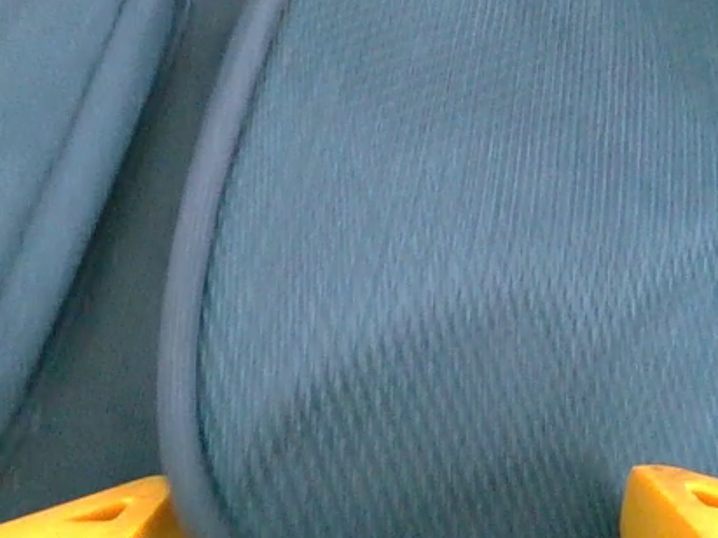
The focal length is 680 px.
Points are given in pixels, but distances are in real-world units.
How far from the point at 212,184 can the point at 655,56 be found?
8.4cm

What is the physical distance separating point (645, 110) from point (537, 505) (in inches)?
2.69

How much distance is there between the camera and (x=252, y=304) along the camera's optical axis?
87mm

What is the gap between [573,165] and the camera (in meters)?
0.106

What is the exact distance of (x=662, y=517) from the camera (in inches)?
3.11

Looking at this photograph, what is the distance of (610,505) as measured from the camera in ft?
0.315

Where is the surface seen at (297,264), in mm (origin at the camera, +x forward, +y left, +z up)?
(91, 8, 1)

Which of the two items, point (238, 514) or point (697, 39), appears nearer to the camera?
point (238, 514)

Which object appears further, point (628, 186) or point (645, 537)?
point (628, 186)

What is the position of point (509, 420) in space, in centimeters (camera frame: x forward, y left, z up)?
(9.4, -2.1, -2.1)

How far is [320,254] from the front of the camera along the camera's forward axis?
92mm

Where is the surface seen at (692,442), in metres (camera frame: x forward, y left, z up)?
(0.102, -0.051, -0.027)

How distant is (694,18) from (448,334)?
0.085 metres

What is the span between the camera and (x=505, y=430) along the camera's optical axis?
9.3 cm

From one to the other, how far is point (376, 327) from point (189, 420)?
26mm

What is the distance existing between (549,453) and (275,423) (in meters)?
0.039

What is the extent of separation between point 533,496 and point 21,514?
0.072 metres

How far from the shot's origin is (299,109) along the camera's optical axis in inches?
3.82

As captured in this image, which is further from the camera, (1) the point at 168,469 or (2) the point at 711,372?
(2) the point at 711,372

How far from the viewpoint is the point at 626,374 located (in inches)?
3.95

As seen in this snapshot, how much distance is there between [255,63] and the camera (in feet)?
0.307
